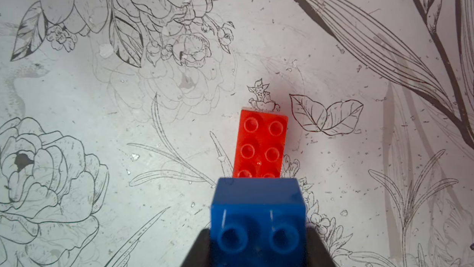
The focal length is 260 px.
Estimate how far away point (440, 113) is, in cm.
23.2
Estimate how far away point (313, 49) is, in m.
0.22
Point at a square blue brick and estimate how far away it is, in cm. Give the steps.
Location: (259, 207)
Edge pixels: (211, 238), (304, 240)
Size in the image = √((304 − 211)² + (240 − 238)²) = 93 px
Actual size ≈ 3.0 cm
Distance = focal length × actual size / size in the image = 260 × 3.0 / 93 = 8.4 cm
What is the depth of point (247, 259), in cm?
8.1
